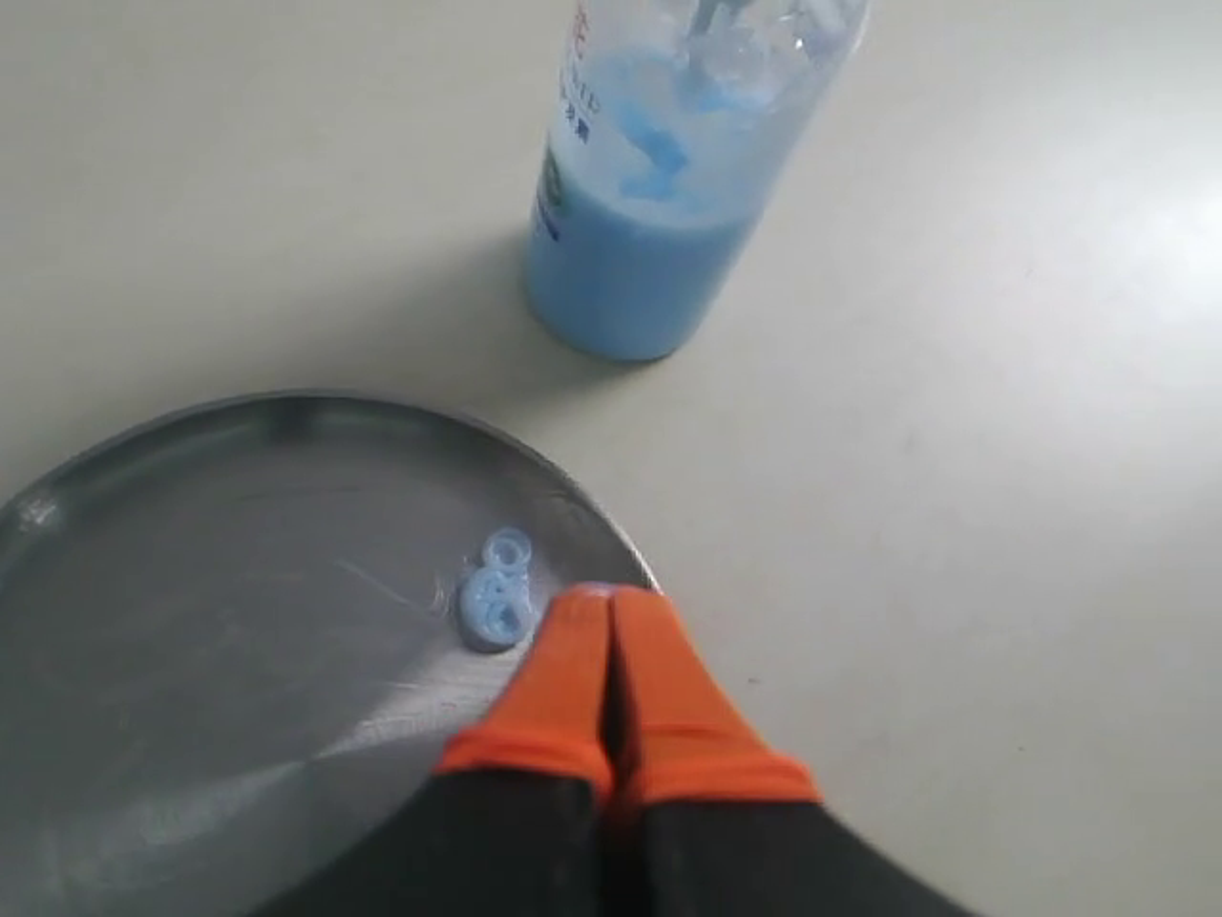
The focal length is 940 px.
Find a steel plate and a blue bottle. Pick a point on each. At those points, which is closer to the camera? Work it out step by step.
Steel plate: pixel (239, 673), depth ≈ 31.6 cm
Blue bottle: pixel (690, 96), depth ≈ 27.1 cm
Compare the depths: 27.1 < 31.6
Closer to the camera: blue bottle
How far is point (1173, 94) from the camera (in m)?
0.565
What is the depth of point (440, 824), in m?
0.068
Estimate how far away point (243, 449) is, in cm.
34.3
